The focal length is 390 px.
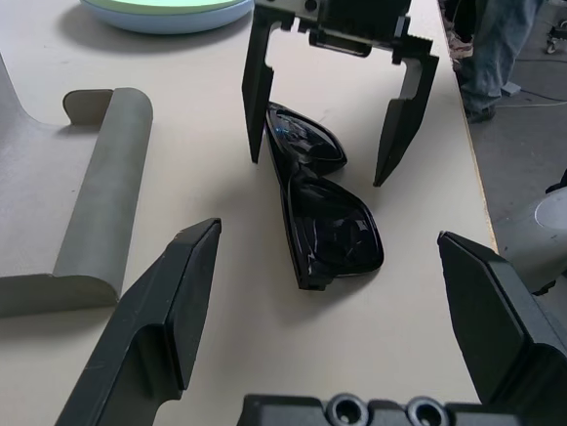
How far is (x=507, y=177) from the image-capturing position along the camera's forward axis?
1533 mm

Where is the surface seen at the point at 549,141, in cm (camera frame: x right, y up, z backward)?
(120.8, 32.6, -169.8)

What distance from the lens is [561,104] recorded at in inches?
75.36

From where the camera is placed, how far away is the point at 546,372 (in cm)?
7.4

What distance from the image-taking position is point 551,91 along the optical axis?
2000 mm

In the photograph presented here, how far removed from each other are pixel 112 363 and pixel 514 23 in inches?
76.23

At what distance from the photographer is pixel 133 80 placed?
1.089 ft

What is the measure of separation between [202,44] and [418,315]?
1.080 feet

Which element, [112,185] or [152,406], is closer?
[152,406]

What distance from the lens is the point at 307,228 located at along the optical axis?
0.630ft

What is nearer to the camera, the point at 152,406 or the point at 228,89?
the point at 152,406

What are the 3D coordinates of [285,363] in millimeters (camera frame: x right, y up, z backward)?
(1, -67, -170)

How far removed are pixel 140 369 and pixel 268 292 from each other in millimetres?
119

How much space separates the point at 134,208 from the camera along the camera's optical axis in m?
0.215

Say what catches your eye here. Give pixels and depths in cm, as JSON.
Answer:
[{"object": "light-blue plate", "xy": [179, 20], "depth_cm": 37.1}]

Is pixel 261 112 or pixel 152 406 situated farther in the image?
pixel 261 112

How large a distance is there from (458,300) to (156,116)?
0.854 feet

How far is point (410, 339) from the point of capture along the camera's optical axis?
179 millimetres
